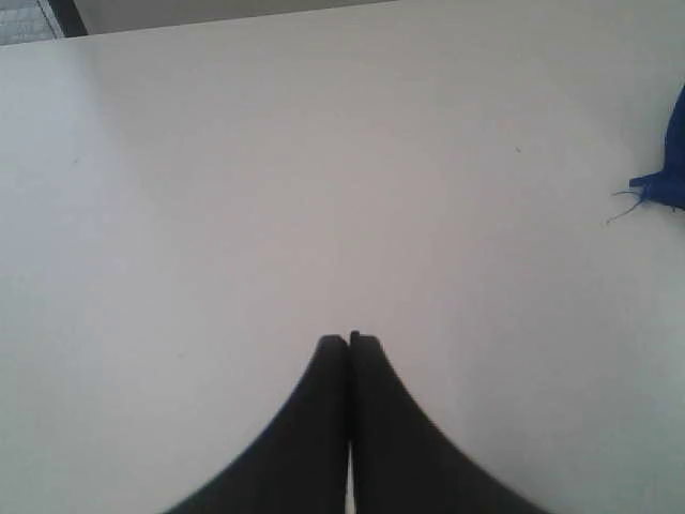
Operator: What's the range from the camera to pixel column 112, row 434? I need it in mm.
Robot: approx. 250mm
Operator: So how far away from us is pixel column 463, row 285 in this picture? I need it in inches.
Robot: approx. 11.9in
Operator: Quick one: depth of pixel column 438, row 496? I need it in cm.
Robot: approx. 6.2cm
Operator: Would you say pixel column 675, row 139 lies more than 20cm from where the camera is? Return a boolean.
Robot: true
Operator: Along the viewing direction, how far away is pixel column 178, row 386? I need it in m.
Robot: approx. 0.268m
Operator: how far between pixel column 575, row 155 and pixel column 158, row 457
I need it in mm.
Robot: approx. 333mm
